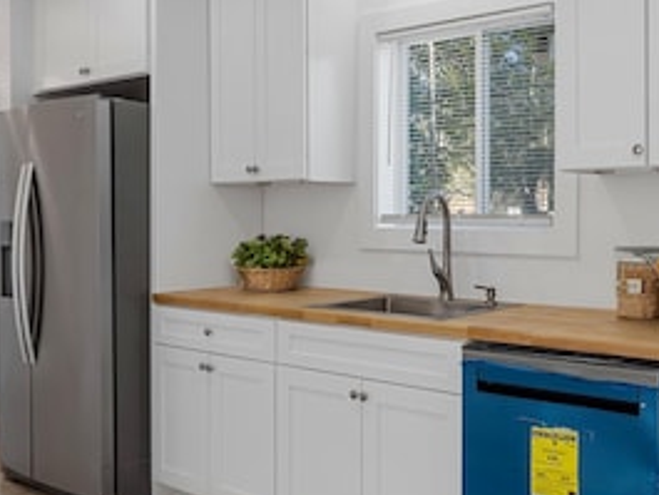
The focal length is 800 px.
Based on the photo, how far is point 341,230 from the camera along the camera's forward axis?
3691 millimetres

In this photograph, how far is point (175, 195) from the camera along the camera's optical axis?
374 cm

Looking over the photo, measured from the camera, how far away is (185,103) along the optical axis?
3737 mm

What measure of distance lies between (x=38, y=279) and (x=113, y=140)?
74 centimetres

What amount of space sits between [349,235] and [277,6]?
1.05 meters

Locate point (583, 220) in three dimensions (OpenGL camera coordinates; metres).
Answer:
(0.94, 0.10, -2.84)

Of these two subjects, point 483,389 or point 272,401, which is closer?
point 483,389

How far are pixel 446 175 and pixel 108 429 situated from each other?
1.81 m

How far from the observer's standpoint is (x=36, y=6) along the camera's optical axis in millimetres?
4198

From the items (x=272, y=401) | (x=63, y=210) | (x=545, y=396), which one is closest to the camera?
(x=545, y=396)

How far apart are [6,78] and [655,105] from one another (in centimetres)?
322

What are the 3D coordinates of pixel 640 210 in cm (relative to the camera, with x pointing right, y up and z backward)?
(110, 13, -269)

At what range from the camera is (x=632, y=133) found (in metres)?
2.38

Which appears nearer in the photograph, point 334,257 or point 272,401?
point 272,401

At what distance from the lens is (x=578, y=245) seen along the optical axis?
112 inches

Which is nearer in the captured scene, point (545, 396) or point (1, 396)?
point (545, 396)

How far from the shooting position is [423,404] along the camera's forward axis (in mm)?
2565

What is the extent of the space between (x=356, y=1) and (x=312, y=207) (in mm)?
969

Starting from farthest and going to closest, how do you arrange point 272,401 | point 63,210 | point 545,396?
point 63,210, point 272,401, point 545,396

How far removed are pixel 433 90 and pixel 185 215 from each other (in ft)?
4.20

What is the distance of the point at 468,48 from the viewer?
3.25 metres

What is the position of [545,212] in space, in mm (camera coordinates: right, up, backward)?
(851, 137, -3040)

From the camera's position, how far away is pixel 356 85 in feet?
11.7
